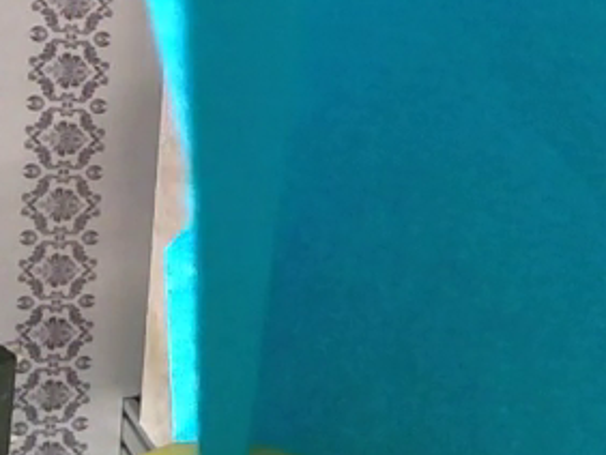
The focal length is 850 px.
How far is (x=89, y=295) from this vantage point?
2.498 ft

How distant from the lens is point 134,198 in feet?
2.50

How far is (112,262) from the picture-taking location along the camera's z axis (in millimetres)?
765

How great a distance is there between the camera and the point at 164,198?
27.20 inches

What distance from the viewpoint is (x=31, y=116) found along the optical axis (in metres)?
0.71

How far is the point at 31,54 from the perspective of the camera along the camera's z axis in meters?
0.70

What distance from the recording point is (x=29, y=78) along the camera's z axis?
70.0 centimetres

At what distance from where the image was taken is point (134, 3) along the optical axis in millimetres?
728

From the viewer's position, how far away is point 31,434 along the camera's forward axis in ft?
2.51
